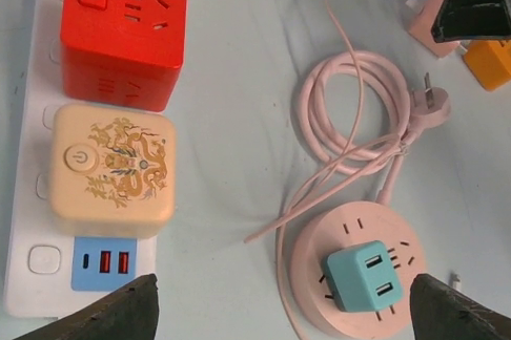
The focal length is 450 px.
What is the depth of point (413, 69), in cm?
41.1
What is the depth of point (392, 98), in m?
0.388
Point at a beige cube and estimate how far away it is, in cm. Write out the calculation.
Pixel: (114, 170)
Edge pixels: (49, 167), (175, 174)
Size in pixels = √((175 - 49)² + (174 - 167)²) = 126 px
Actual size ≈ 5.6 cm
Depth = focal length × actual size / size in pixels = 450 × 5.6 / 126 = 20.0 cm
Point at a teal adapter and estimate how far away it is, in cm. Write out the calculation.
Pixel: (364, 275)
Edge pixels: (351, 248), (374, 310)
Size in pixels = √((374 - 351)² + (310 - 248)²) = 66 px
Actual size ≈ 4.0 cm
Depth = focal length × actual size / size in pixels = 450 × 4.0 / 66 = 27.3 cm
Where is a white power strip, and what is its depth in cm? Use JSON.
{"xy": [45, 259], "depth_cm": 24.7}
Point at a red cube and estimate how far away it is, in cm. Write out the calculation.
Pixel: (123, 33)
Edge pixels: (60, 38), (184, 44)
Size in pixels = √((184 - 60)² + (44 - 38)²) = 124 px
Actual size ≈ 5.9 cm
Depth = focal length × actual size / size in pixels = 450 × 5.9 / 124 = 21.4 cm
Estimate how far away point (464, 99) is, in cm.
42.9
